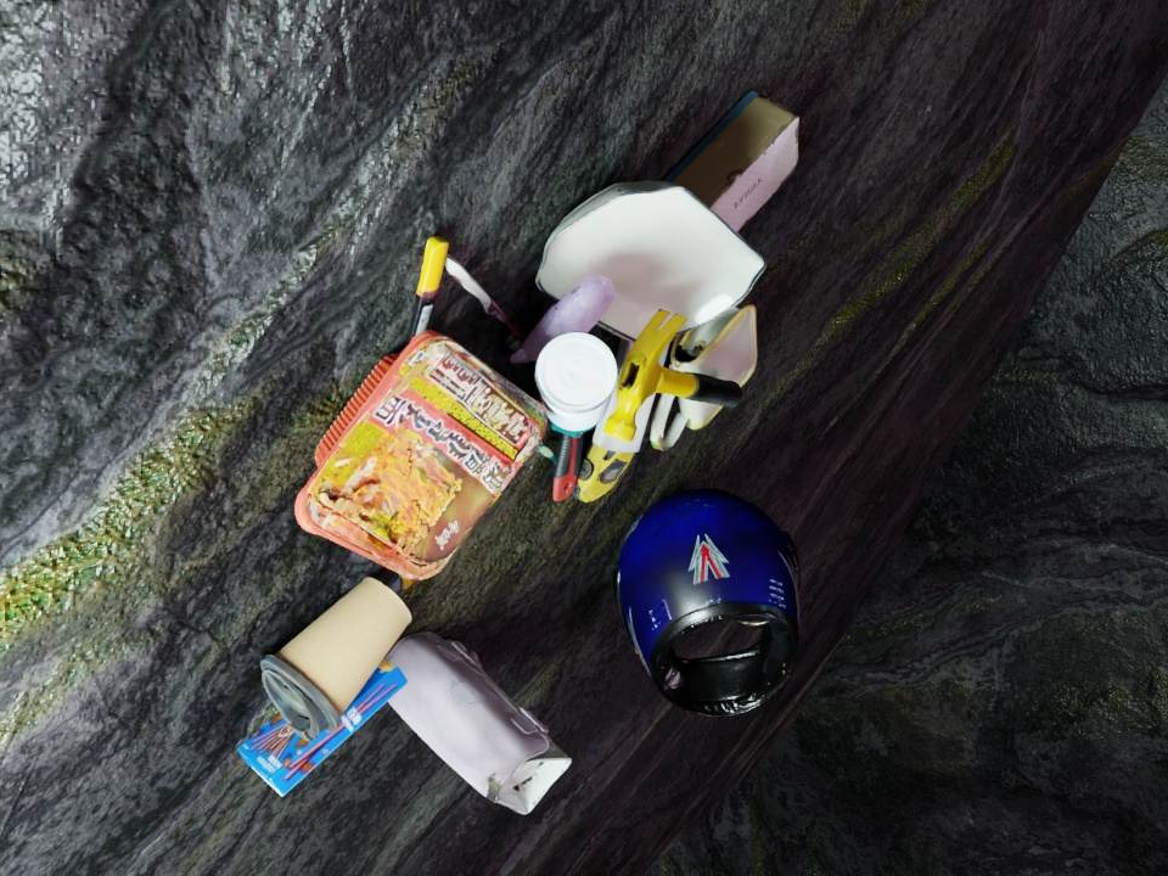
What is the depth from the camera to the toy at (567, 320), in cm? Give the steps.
Edges: (514, 364), (611, 282)
Actual size across the view ≈ 11.5 cm
Size in pixels = √((611 - 514)² + (364 - 282)²) = 127 px
Focal length ≈ 1120 px
Depth = focal length × actual size / size in pixels = 1120 × 11.5 / 127 = 101.4 cm
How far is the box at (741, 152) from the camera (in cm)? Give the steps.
Edges: (789, 111), (702, 203)
Actual size across the view ≈ 12.6 cm
Size in pixels = √((789 - 702)² + (203 - 111)²) = 127 px
Depth = focal length × actual size / size in pixels = 1120 × 12.6 / 127 = 111.1 cm
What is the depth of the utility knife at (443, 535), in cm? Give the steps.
Edges: (481, 485), (401, 591)
Actual size across the view ≈ 13.1 cm
Size in pixels = √((481 - 401)² + (591 - 485)²) = 133 px
Depth = focal length × actual size / size in pixels = 1120 × 13.1 / 133 = 110.3 cm
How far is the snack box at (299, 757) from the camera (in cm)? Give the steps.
Edges: (261, 779), (389, 663)
Actual size across the view ≈ 16.6 cm
Size in pixels = √((389 - 261)² + (779 - 663)²) = 173 px
Depth = focal length × actual size / size in pixels = 1120 × 16.6 / 173 = 107.5 cm
